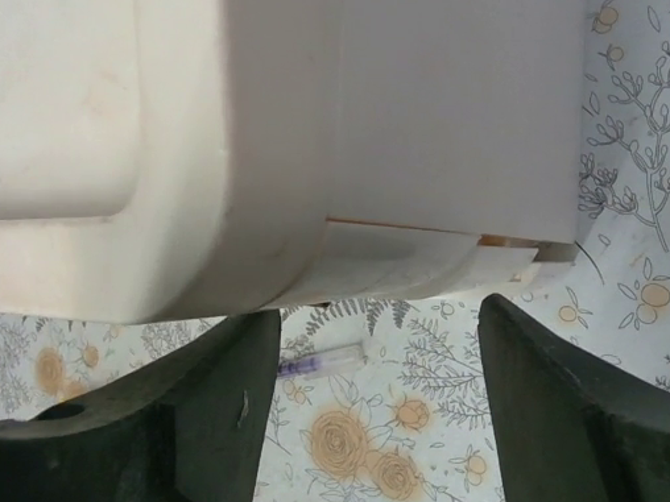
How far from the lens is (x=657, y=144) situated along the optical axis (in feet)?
0.856

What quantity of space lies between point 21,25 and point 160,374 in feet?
0.238

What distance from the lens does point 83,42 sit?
103mm

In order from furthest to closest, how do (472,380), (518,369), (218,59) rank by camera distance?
(472,380), (518,369), (218,59)

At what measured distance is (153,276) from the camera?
80 mm

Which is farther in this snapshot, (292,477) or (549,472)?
(292,477)

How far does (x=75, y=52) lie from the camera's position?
10.4cm

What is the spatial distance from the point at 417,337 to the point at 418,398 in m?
0.035

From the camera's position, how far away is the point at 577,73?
24.8 centimetres

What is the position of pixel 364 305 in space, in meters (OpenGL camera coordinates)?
(0.019, -0.033, -0.347)

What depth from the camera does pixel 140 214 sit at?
7.9 cm

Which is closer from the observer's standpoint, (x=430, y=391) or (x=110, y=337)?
(x=430, y=391)

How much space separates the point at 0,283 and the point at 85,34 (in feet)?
0.147

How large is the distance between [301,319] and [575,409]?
30.3cm

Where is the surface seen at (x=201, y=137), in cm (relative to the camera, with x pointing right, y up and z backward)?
(-1.7, 1.4, -7.4)

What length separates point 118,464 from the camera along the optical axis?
0.063m

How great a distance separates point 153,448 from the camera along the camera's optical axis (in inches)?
2.83

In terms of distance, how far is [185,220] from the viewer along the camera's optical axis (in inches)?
3.01

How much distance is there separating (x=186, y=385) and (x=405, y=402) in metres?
0.260

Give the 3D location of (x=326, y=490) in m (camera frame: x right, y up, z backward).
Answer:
(-0.005, -0.149, -0.360)

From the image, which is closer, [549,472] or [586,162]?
[549,472]

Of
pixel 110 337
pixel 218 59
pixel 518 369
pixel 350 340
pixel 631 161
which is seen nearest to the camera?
pixel 218 59

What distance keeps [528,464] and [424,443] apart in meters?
0.239
